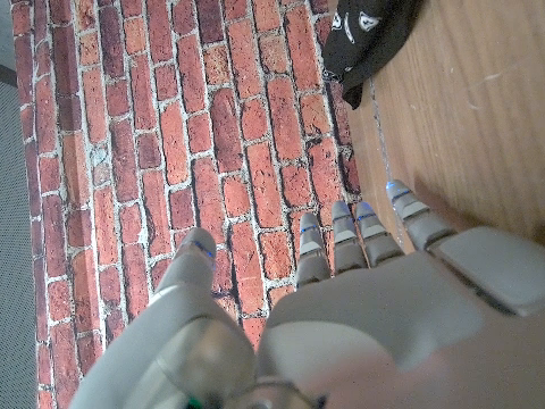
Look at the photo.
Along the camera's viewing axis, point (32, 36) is 77.4 centimetres out.
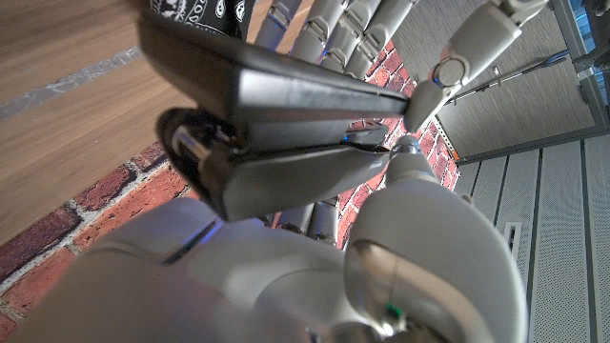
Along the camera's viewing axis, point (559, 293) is 107.2 centimetres out.
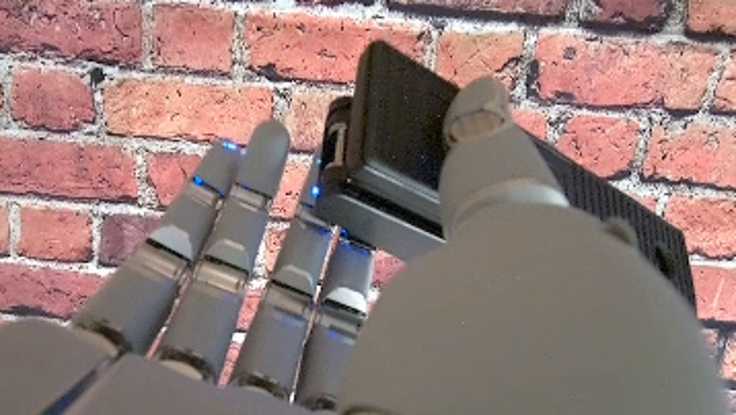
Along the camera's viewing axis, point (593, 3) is 52.7 centimetres out.
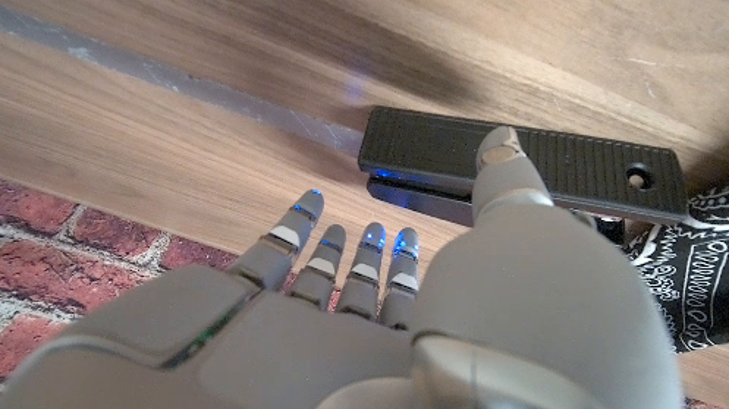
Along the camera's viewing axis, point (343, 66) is 17.2 centimetres out.
